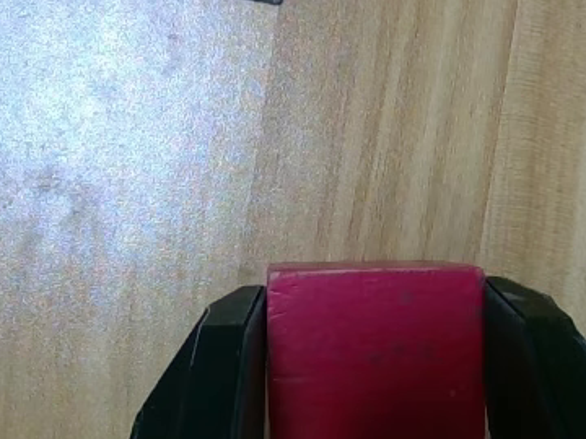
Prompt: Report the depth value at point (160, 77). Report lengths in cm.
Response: Estimated at 14.5 cm.

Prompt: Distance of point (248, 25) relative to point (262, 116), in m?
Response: I get 0.021 m.

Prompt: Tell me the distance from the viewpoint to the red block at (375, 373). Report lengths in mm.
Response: Around 111 mm.

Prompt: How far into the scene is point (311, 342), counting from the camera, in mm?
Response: 112 mm or so.

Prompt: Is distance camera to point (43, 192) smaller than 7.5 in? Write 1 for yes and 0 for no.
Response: 1

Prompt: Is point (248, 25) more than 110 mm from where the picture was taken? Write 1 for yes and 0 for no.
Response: 1

